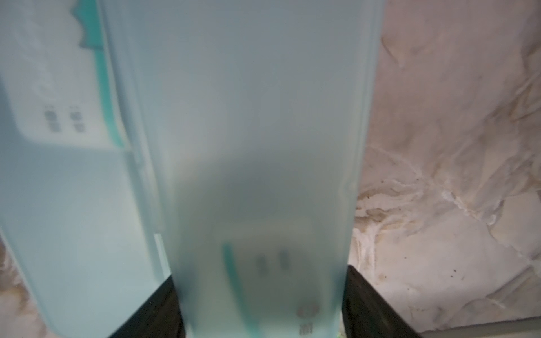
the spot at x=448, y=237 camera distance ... 0.145 m
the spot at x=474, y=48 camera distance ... 0.110 m
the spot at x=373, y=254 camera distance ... 0.141 m
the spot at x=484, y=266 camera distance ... 0.158 m
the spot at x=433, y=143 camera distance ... 0.123 m
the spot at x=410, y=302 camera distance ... 0.159 m
